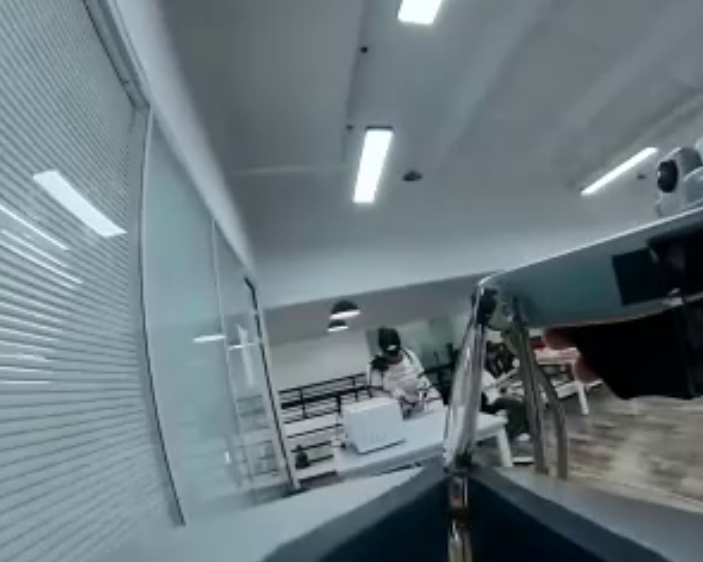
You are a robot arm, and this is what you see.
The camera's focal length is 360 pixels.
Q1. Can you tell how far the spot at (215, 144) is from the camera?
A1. 108.4 in

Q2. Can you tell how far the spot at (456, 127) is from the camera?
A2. 155.8 in

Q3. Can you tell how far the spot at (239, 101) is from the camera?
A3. 123.7 in

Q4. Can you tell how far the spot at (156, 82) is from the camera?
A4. 53.9 in

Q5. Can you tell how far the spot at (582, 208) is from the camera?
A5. 200.4 in

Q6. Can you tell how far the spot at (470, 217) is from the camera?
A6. 196.7 in

